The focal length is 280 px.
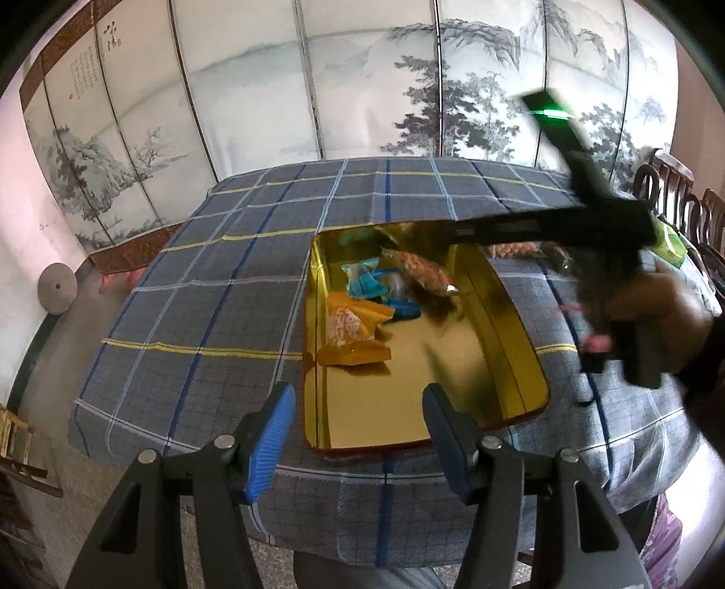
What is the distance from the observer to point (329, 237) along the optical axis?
1.020ft

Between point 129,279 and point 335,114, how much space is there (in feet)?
5.75

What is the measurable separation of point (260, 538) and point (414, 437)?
0.497 ft

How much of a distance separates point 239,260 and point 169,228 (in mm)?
1318

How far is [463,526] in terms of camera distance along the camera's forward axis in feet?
0.48

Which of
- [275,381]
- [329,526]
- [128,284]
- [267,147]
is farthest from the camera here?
[128,284]

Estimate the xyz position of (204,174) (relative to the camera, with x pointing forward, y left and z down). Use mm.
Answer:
(1041, 717, -650)

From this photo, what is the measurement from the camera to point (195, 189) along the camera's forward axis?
1.10m

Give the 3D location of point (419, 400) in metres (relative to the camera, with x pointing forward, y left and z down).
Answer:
(0.222, -0.053, 0.073)

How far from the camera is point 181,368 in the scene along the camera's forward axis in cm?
26.3

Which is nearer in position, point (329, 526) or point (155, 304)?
point (329, 526)

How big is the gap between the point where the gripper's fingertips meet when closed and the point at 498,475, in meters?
0.08

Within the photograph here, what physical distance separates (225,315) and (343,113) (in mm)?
985

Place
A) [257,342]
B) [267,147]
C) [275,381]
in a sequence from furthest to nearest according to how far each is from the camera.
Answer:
[267,147]
[257,342]
[275,381]

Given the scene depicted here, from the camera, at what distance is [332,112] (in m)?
0.89

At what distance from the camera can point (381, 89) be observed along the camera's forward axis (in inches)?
31.11

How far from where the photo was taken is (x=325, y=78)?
0.77 meters

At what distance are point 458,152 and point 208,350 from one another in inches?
44.59

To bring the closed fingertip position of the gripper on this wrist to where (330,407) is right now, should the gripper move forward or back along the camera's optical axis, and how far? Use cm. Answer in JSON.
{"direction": "forward", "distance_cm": 9.4}

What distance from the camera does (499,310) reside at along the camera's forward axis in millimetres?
240

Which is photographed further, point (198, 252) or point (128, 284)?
point (128, 284)

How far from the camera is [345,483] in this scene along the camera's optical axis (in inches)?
7.12

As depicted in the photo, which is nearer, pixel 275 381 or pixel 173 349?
pixel 275 381

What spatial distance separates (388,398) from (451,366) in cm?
6.5

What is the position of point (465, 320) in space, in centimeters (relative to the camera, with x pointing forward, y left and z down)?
(27.0, -11.1, 0.7)

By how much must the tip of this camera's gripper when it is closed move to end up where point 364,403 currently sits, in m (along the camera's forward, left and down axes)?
(0.095, -0.006, 0.041)

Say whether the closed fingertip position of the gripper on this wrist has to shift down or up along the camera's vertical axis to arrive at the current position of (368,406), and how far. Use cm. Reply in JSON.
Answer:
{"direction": "down", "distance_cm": 4.3}
